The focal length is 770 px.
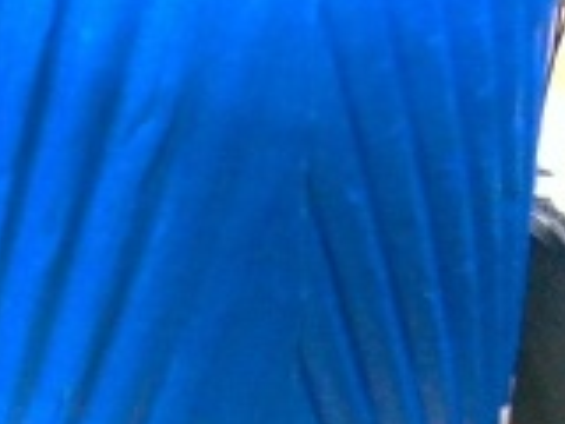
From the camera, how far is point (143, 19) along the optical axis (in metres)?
0.045

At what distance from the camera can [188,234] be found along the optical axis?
5.1 cm

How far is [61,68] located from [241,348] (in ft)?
0.075

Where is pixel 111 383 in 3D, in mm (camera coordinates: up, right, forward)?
(-12, -12, 54)

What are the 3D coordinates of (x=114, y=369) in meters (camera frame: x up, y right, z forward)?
(-0.011, -0.012, 0.054)

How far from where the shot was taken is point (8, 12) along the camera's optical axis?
4.5 cm

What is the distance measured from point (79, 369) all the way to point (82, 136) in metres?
0.017

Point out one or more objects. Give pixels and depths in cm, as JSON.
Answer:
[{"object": "blue cup", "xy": [164, 167], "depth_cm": 4.9}]

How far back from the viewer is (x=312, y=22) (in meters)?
0.048

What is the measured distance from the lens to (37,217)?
0.050 meters

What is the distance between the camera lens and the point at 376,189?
5.5 centimetres

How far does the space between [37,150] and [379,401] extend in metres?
0.032

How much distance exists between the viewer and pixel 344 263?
0.182ft

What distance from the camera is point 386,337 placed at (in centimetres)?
6.0
